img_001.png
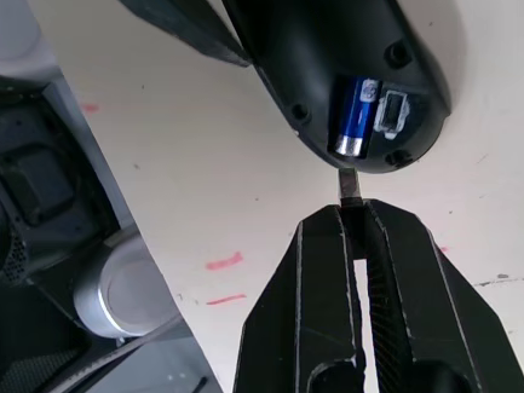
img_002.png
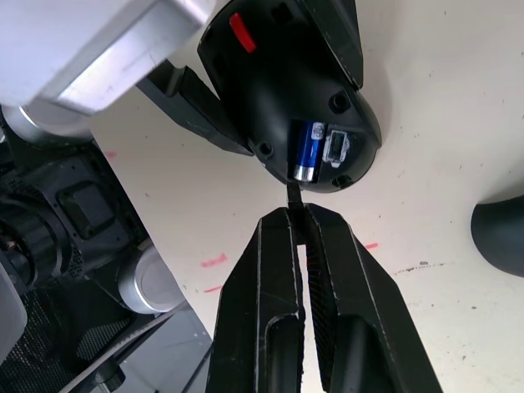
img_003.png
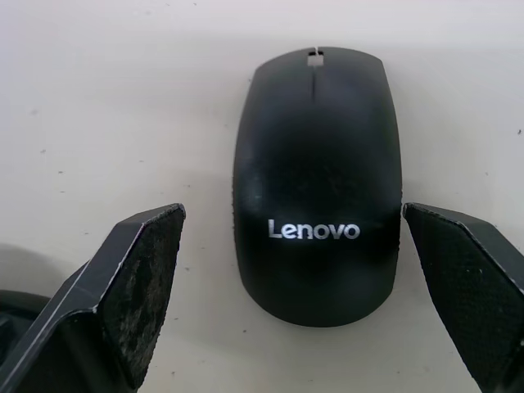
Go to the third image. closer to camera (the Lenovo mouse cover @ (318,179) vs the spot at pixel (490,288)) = spot at pixel (490,288)
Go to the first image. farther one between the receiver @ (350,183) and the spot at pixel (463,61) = spot at pixel (463,61)
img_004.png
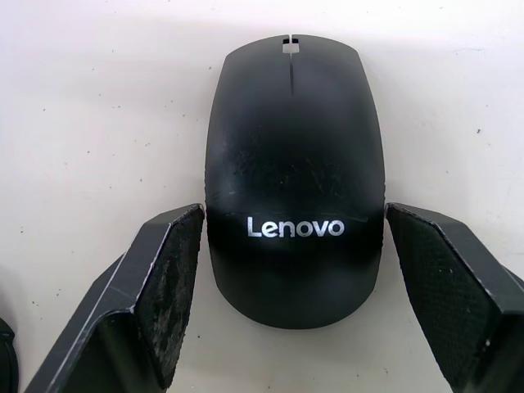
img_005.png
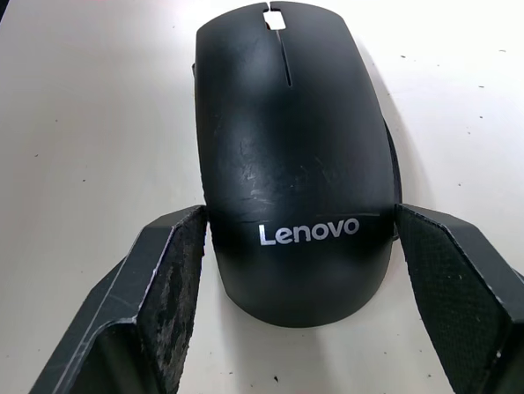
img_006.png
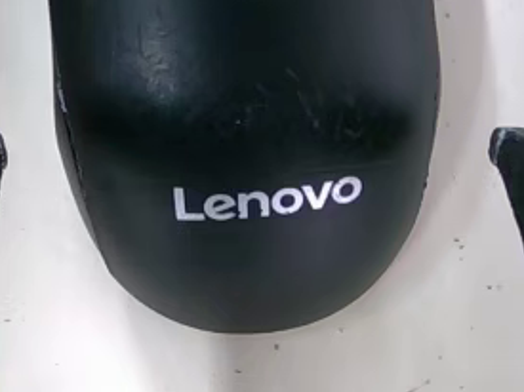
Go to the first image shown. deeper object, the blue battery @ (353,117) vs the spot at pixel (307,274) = blue battery @ (353,117)
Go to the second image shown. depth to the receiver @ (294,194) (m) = 0.12
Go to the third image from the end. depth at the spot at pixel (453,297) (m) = 0.07
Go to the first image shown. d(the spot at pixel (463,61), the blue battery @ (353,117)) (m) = 0.05
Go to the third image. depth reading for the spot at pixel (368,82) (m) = 0.12
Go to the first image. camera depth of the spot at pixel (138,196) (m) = 0.23
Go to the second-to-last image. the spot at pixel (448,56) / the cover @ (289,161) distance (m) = 0.11
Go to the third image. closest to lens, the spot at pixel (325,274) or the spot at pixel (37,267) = spot at pixel (325,274)
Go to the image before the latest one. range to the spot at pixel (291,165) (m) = 0.10
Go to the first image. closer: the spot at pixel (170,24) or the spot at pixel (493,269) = spot at pixel (170,24)
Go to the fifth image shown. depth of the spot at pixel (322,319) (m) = 0.10
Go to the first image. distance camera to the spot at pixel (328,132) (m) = 0.18
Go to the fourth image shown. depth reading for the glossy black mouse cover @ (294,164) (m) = 0.09
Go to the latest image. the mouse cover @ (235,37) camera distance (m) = 0.10
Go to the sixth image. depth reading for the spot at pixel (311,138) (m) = 0.10
